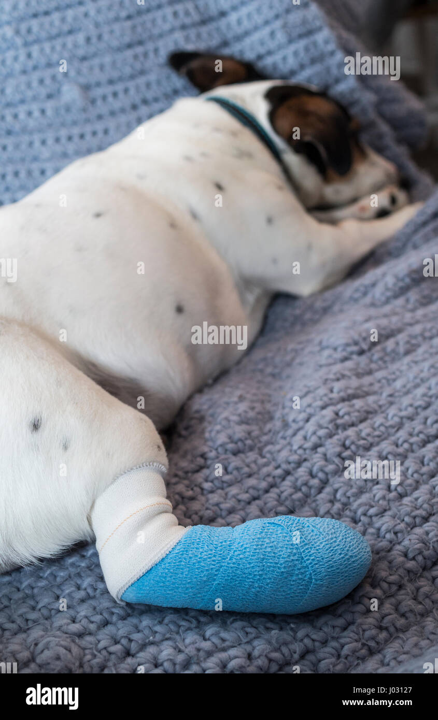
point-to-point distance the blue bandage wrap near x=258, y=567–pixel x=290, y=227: 27.1cm
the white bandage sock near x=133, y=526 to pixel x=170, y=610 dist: 4.4cm
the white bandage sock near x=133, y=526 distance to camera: 50.1cm
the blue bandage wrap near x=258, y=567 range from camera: 48.1cm
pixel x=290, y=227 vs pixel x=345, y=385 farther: pixel x=290, y=227
